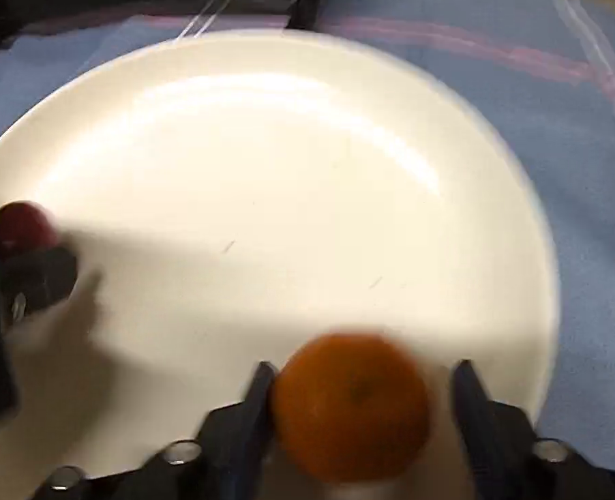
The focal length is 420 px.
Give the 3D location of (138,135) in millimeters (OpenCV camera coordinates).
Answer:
(-85, -57, 192)

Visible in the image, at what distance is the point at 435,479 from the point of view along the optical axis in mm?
99

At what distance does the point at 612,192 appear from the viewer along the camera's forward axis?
169mm

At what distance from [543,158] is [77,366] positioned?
227mm

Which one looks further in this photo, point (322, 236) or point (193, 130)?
point (193, 130)

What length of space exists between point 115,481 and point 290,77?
0.611 feet

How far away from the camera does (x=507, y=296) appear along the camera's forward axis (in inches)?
5.06

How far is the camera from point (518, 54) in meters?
0.232

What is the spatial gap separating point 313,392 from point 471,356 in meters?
0.060

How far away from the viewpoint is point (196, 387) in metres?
0.133

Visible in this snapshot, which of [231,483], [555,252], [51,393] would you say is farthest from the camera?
[555,252]

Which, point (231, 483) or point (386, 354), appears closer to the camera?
point (231, 483)

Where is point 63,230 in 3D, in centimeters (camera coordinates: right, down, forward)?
(-11.2, -1.0, 16.7)

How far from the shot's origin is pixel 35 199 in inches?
6.85

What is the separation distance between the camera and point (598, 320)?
0.451 feet

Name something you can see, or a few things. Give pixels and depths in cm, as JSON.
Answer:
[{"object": "orange", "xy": [351, 407], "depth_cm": 9.3}]

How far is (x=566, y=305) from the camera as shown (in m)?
0.142

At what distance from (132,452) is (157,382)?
1.04 inches
